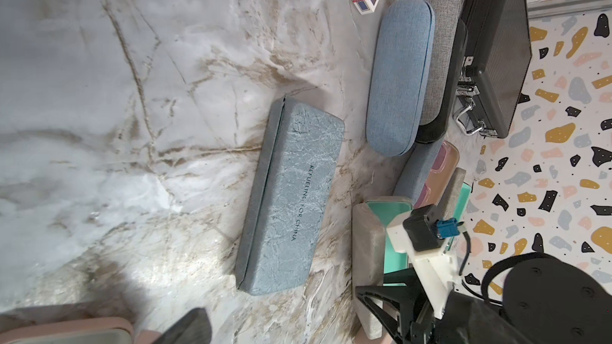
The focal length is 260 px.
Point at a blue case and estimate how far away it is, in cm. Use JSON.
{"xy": [401, 68], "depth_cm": 28.4}
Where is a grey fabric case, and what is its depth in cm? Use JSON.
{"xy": [303, 135], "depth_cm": 21.7}
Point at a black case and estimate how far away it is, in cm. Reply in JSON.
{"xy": [496, 8], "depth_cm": 40.8}
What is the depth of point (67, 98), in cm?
13.7
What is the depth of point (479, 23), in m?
0.416
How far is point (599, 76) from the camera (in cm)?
60.1
